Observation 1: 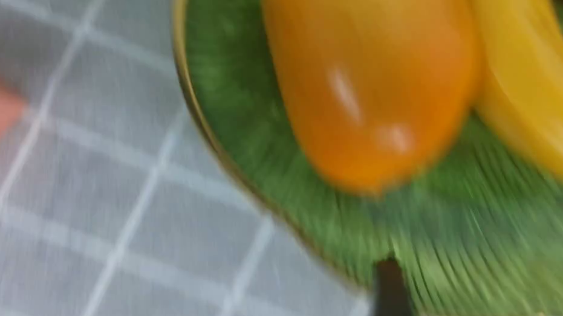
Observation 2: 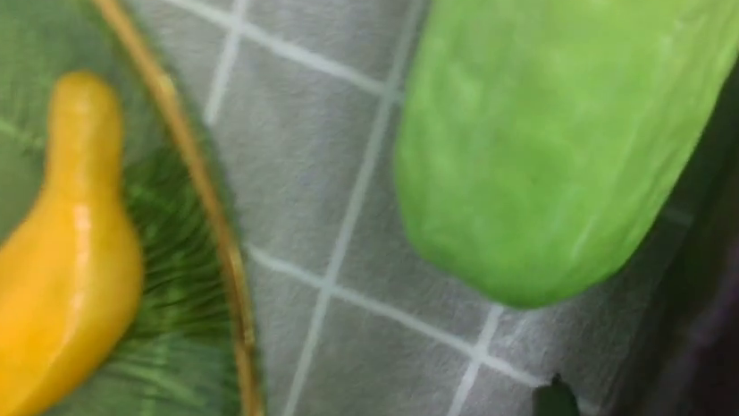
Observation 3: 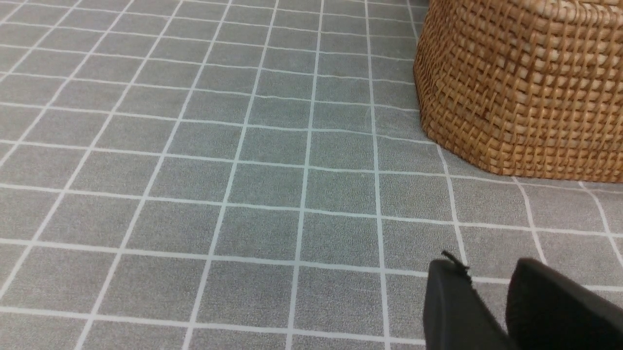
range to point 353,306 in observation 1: 21.9cm
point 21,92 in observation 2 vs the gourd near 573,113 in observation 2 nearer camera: the gourd near 573,113 in observation 2
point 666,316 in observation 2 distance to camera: 13.4cm
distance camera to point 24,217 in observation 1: 21.7cm
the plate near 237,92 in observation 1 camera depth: 19.4cm
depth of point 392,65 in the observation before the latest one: 17.4cm
